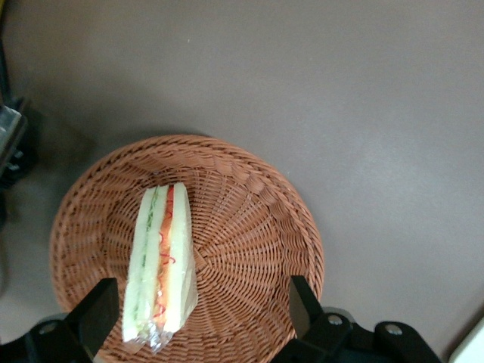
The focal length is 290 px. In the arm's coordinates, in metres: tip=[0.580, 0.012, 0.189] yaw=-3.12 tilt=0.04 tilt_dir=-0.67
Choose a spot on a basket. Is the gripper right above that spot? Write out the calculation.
Basket: at (249, 219)
Going straight down, the gripper lands at: (236, 208)
Error right in the picture ≈ 0.015 m
Error up in the picture ≈ -0.013 m
Picture right, in the arm's axes = (cos(yaw), sin(yaw)) = (cos(-3.12), sin(-3.12)) = (-1.000, -0.022)
Picture up, in the arm's axes = (-sin(yaw), cos(yaw)) = (0.022, -1.000)
Move = error right · picture right + error up · picture up = 0.015 · (-1.000, -0.022) + (-0.013) · (0.022, -1.000) = (-0.015, 0.013) m
Goal = tip + move = (0.580, 0.012) + (-0.015, 0.013) = (0.565, 0.025) m
Distance to move = √((-0.015)² + 0.013²) = 0.01985 m
Lined up (within 0.02 m)? 0.01985 < 0.02, so yes
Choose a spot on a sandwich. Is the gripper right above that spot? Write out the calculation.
Sandwich: at (160, 265)
Going straight down, the gripper lands at: (236, 208)
Error right in the picture ≈ -0.067 m
Error up in the picture ≈ -0.036 m
Picture right, in the arm's axes = (cos(yaw), sin(yaw)) = (cos(-3.12), sin(-3.12)) = (-1.000, -0.022)
Picture up, in the arm's axes = (-sin(yaw), cos(yaw)) = (0.022, -1.000)
Move = error right · picture right + error up · picture up = -0.067 · (-1.000, -0.022) + (-0.036) · (0.022, -1.000) = (0.066, 0.037) m
Goal = tip + move = (0.580, 0.012) + (0.066, 0.037) = (0.646, 0.049) m
Distance to move = √(0.066² + 0.037²) = 0.076 m
Lined up (within 0.02 m)? 0.076 ≥ 0.02, so no
